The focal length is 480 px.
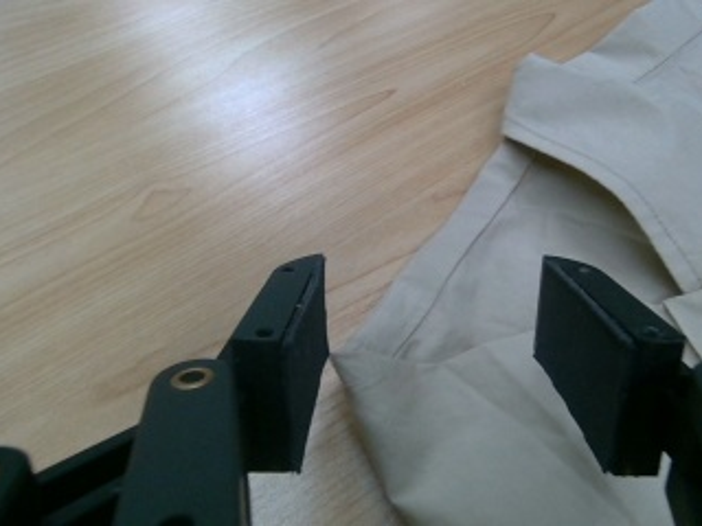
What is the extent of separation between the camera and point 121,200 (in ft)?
0.574

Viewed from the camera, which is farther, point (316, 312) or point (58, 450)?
point (58, 450)

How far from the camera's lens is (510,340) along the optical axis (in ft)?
0.365

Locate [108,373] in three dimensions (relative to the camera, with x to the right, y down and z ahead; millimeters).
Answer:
(-67, 31, 138)

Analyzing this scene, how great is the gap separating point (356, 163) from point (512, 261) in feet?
0.225

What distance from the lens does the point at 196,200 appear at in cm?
17.2

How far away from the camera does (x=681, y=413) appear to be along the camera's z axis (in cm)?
6.3

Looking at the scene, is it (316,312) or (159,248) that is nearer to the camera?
(316,312)

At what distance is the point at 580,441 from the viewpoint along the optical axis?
9.2 cm

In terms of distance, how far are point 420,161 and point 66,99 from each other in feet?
0.503

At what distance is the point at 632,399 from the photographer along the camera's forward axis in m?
0.067

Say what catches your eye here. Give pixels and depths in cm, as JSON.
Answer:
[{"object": "shirt", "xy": [694, 165], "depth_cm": 13.0}]

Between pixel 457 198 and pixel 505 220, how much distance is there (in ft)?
0.065

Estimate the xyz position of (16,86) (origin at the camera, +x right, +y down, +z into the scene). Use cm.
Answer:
(-14.5, -7.7, 21.8)

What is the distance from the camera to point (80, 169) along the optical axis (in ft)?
0.609

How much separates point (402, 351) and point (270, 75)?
147 millimetres

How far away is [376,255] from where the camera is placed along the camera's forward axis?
0.501 ft

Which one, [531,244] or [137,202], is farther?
[137,202]
